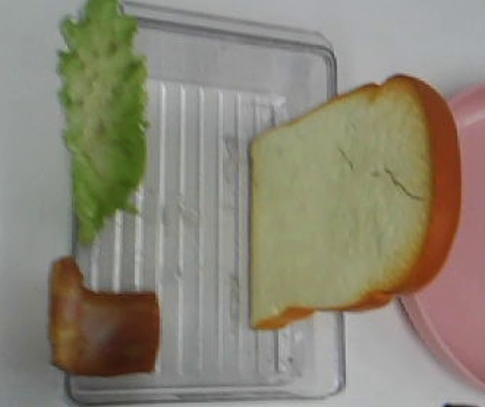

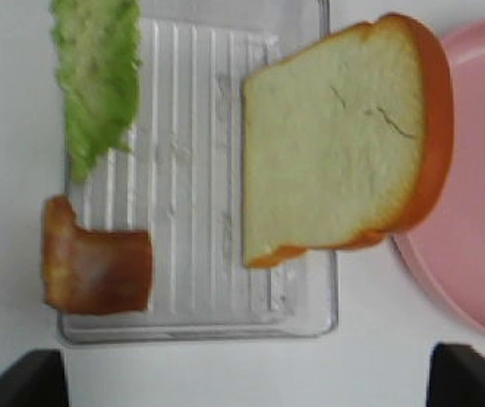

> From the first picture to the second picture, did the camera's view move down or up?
down
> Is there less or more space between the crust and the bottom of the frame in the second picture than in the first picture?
more
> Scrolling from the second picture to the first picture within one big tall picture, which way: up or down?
up
